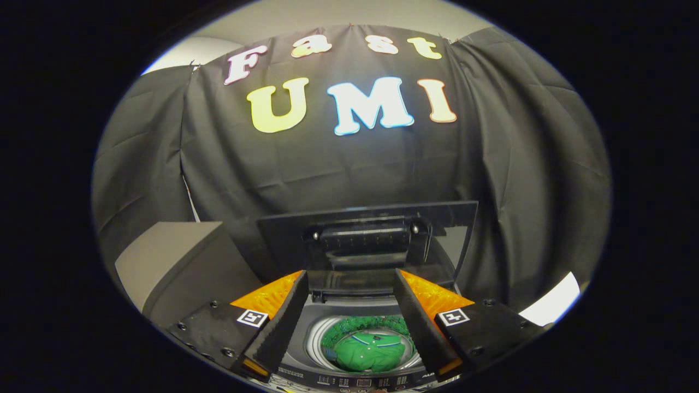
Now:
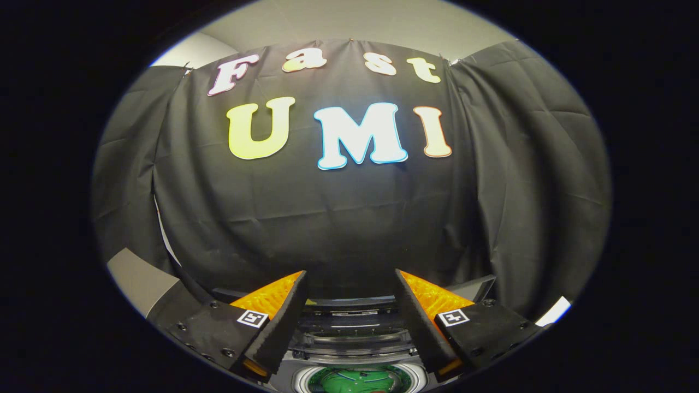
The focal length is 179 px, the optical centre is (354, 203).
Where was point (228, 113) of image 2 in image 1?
[248, 96]
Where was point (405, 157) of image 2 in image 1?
[412, 121]
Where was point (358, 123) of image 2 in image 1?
[367, 95]
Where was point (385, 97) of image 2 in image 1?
[390, 73]
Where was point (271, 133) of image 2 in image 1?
[290, 109]
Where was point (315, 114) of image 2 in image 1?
[328, 90]
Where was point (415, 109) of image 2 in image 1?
[419, 81]
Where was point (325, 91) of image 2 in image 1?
[335, 71]
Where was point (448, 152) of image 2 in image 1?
[453, 118]
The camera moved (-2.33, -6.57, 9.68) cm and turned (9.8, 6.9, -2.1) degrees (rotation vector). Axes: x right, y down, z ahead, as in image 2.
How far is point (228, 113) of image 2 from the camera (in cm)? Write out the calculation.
Same point in image 1: (248, 96)
Lens distortion: too large to triangulate
Estimated depth: about 55.9 cm
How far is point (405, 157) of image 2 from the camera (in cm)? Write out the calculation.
Same point in image 1: (412, 121)
Lens distortion: too large to triangulate
Estimated depth: about 67.7 cm
